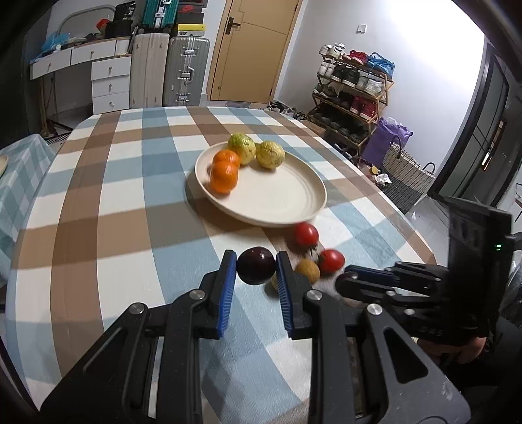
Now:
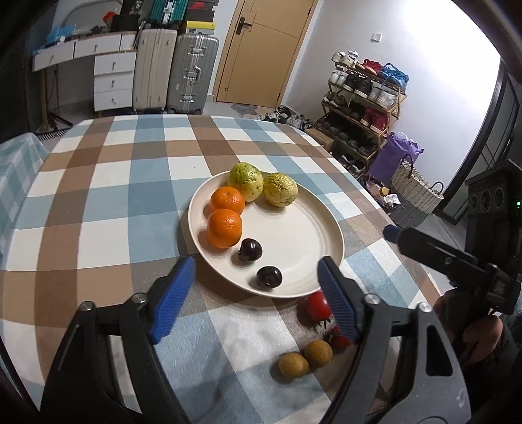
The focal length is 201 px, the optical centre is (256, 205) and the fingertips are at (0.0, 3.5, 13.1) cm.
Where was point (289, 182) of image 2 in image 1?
[277, 147]
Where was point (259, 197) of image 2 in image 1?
[252, 161]
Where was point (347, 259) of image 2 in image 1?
[330, 207]
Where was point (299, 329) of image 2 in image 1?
[288, 254]
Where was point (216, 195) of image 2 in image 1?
[217, 155]
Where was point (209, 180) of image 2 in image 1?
[210, 148]
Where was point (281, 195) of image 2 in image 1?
[270, 157]
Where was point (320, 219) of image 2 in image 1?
[305, 177]
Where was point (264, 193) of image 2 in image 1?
[257, 157]
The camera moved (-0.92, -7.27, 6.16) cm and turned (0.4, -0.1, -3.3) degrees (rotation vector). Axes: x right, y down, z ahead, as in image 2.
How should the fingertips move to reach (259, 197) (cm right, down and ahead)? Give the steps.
Same point in image 1: (252, 161)
Lens distortion: small
With the camera's turn undone = (252, 161) rotated by (-0.4, 0.1, 3.3) degrees = (255, 162)
Shift in y = 162 − 197 = -35 px
Pixels from centre = 162 − 205 = -43 px
Depth = (focal length × move down − pixels from centre × move ahead) ÷ shift = (201 × (-7.27) − (-43) × 6.16) ÷ (-35) = (-1461.27 − (-264.88)) ÷ (-35) = -1196.39 ÷ (-35) = 34.2 cm
Right of the camera = (x − centre x) × depth ÷ focal length = (259 − 256) × 34.2 ÷ 201 = 0.5 cm
Down from the camera = (y − centre y) × depth ÷ focal length = (197 − 205) × 34.2 ÷ 201 = -1.4 cm
From the fingertips = (right, down, depth) − fingertips = (0.5, -1.4, 34.2) − (0.0, 3.5, 13.1) = (0.5, -4.9, 21.1) cm
Between the fingers? no
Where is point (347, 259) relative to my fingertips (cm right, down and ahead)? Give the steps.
Same point in image 1: (330, 207)
Lens distortion: too large to triangulate
Depth ≈ 30.1 cm
Right of the camera ≈ 15.1 cm
Down from the camera ≈ 8.9 cm
From the fingertips = (right, down, depth) − fingertips = (15.1, 8.9, 30.1) − (0.0, 3.5, 13.1) = (15.1, 5.4, 17.0) cm
Between the fingers? no
